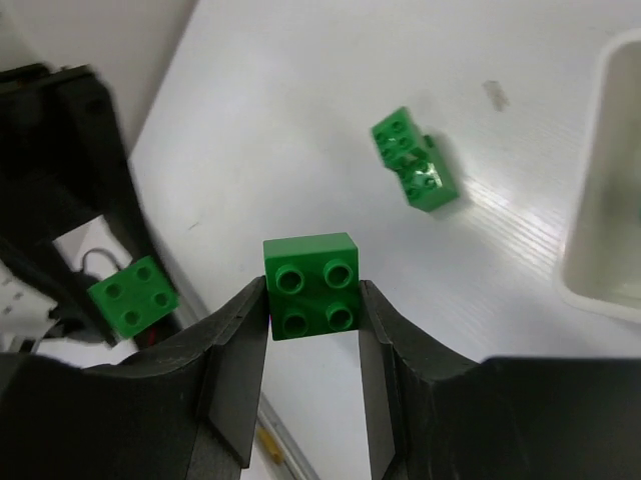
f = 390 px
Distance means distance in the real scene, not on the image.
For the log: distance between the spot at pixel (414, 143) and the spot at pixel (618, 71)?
132 mm.

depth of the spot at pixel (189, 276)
558 mm.

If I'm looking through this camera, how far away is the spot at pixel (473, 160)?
329 mm.

